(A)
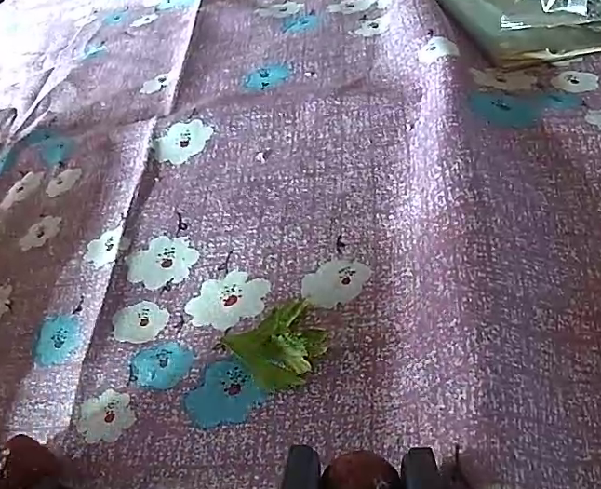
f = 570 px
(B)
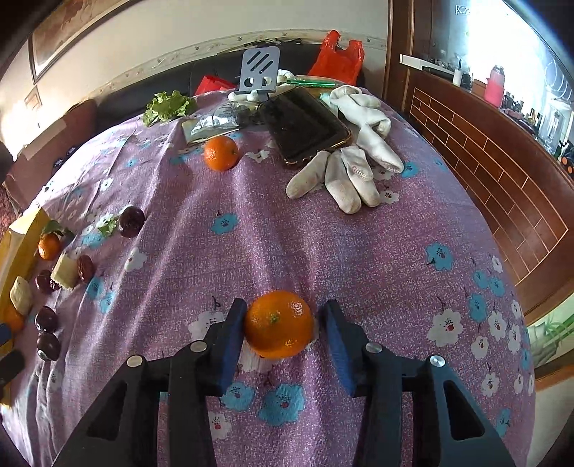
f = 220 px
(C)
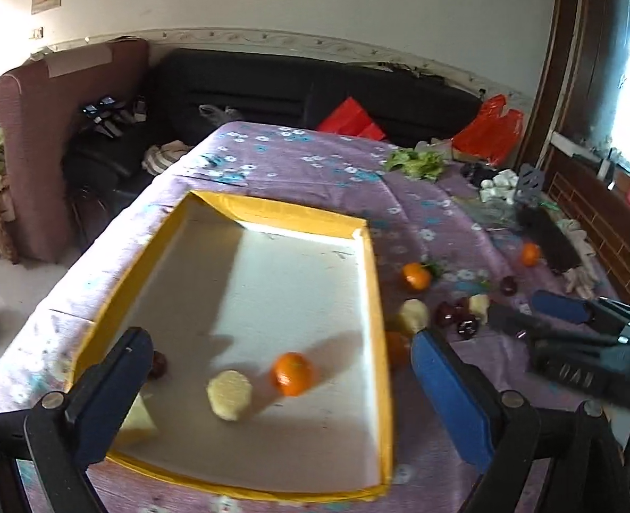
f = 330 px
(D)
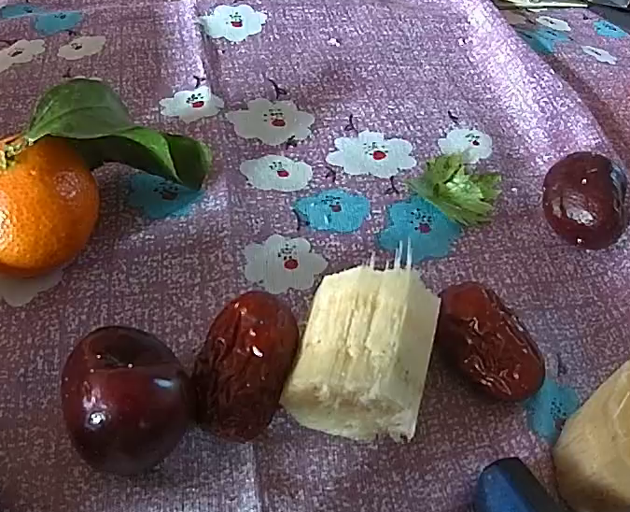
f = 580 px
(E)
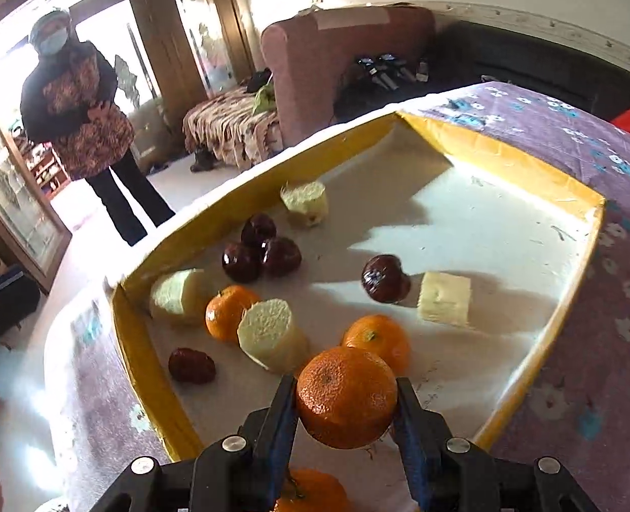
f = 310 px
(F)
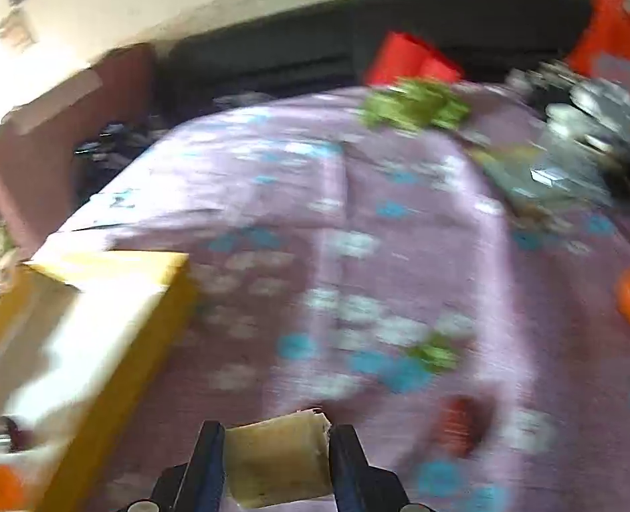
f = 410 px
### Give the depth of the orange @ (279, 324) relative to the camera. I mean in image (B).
3.9 in

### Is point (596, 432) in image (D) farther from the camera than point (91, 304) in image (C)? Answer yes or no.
No

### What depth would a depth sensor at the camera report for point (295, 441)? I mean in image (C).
8.5 in

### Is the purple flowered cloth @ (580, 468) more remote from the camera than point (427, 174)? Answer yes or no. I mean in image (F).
No

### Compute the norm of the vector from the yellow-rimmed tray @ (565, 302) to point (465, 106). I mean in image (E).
15.4 in

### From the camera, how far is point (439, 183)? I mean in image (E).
10.3 in

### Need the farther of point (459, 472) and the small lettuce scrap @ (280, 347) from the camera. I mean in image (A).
The small lettuce scrap @ (280, 347)

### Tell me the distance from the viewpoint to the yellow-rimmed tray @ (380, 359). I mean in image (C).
10.1 in

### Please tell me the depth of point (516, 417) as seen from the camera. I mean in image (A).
4.9 in

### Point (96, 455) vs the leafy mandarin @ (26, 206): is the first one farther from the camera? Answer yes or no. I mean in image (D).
No

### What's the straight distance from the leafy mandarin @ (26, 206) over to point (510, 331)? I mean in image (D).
4.4 in

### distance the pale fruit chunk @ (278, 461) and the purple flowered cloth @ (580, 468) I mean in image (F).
6.2 in

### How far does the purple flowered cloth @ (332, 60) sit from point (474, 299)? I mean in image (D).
4.7 in

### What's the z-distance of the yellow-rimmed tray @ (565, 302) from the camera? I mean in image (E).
4.6 in

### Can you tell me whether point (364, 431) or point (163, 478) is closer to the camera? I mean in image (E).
Point (163, 478)

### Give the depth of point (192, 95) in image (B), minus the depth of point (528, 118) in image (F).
22.9 in

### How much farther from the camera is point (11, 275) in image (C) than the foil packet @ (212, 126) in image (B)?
31.0 in

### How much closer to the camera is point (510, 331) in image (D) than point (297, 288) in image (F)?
6.7 in

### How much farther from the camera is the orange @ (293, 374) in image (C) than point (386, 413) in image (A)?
3.9 in

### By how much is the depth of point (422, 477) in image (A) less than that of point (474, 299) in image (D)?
1.1 in

